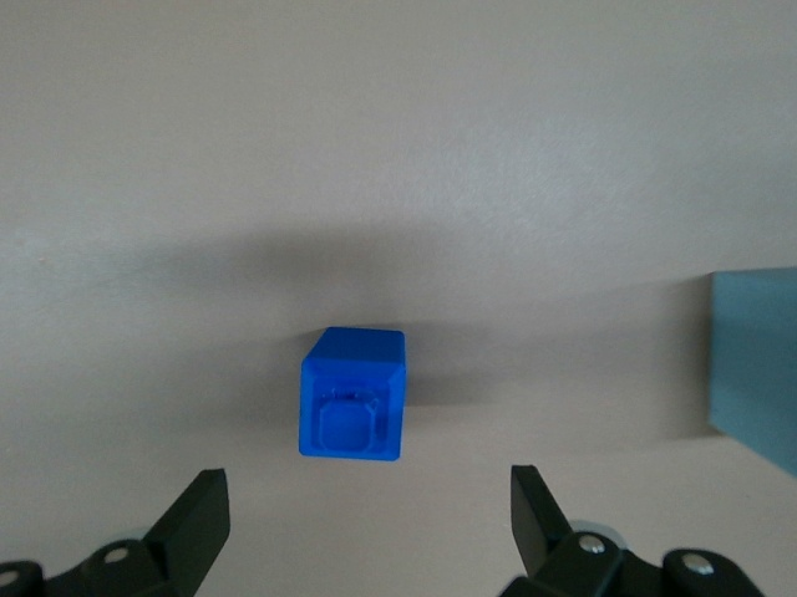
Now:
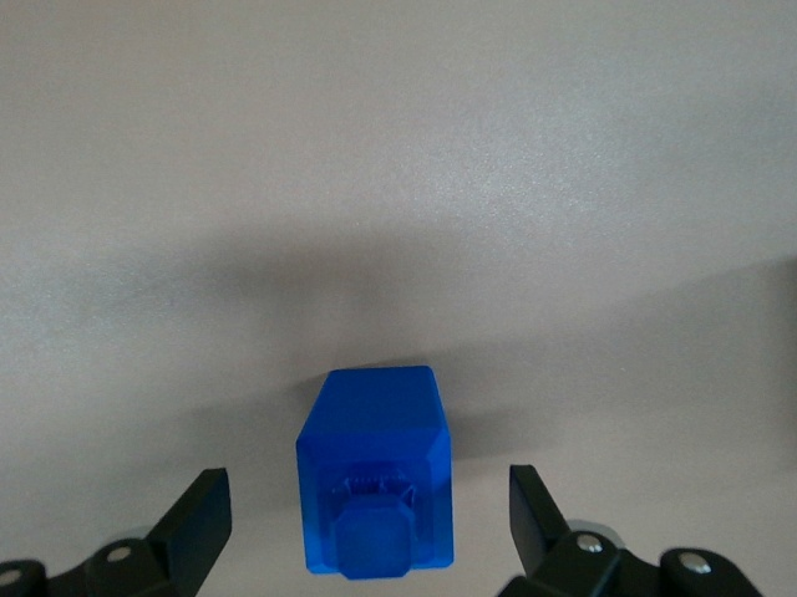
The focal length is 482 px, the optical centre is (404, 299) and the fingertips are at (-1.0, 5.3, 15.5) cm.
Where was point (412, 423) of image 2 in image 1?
[382, 359]
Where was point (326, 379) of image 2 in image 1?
[324, 332]
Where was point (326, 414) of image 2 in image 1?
[322, 350]
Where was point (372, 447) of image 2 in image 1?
[353, 371]
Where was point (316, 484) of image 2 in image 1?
[312, 390]
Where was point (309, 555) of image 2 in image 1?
[303, 439]
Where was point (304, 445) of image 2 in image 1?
[306, 364]
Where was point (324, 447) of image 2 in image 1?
[320, 367]
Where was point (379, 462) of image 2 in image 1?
[356, 381]
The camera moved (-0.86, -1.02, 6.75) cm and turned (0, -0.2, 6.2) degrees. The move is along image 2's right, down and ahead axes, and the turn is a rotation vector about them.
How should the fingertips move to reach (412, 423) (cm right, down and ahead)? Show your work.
Match in image 1: (382, 359)
Lens distortion: small
Corrected for the turn = (382, 359) rotated by (0, 0.2, -6.2) degrees = (390, 361)
Parallax in y = 361 - 423 = -62 px
Pixels from centre = 361 - 299 = 62 px
Depth = (focal length × move down - pixels from centre × move ahead) / parallax = (482 × (-1.02) - 62 × 6.75) / (-62) = (-491.64 - 418.5) / (-62) = -910.14 / (-62) = 14.7 cm
Right of the camera = (x - centre x) × depth / focal length = (412 - 404) × 14.7 / 482 = 0.2 cm
Down from the camera = (y - centre y) × depth / focal length = (423 - 299) × 14.7 / 482 = 3.8 cm
From the fingertips = (right, down, depth) - fingertips = (0.2, 3.8, 14.7) - (-1.0, 5.3, 15.5) = (1.2, -1.5, -0.8) cm
Is that point where the fingertips would close? maybe
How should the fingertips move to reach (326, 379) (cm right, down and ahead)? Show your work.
Match in image 1: (324, 332)
Lens distortion: small
Corrected for the turn = (324, 332) rotated by (0, 0.2, -6.2) degrees = (330, 340)
Parallax in y = 340 - 379 = -39 px
Pixels from centre = 340 - 299 = 41 px
Depth = (focal length × move down - pixels from centre × move ahead) / parallax = (482 × (-1.02) - 41 × 6.75) / (-39) = (-491.64 - 276.75) / (-39) = -768.39 / (-39) = 19.7 cm
Right of the camera = (x - centre x) × depth / focal length = (326 - 404) × 19.7 / 482 = -3.2 cm
Down from the camera = (y - centre y) × depth / focal length = (379 - 299) × 19.7 / 482 = 3.3 cm
From the fingertips = (right, down, depth) - fingertips = (-3.2, 3.3, 19.7) - (-1.0, 5.3, 15.5) = (-2.2, -2.0, 4.2) cm
Is that point where the fingertips would close? no
